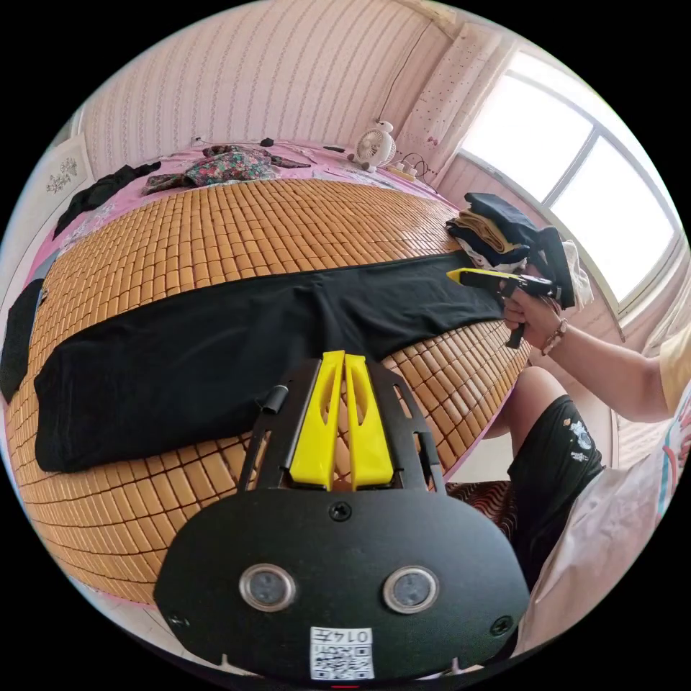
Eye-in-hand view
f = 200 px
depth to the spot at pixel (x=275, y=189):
56.1 centimeters
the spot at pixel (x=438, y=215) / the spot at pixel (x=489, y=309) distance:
73.3 centimeters
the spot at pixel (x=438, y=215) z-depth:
92.5 centimeters
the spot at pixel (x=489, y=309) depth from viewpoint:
55.4 centimeters
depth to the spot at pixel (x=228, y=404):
23.1 centimeters
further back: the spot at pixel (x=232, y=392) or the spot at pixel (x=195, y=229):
the spot at pixel (x=195, y=229)
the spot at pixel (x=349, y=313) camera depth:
36.7 centimeters
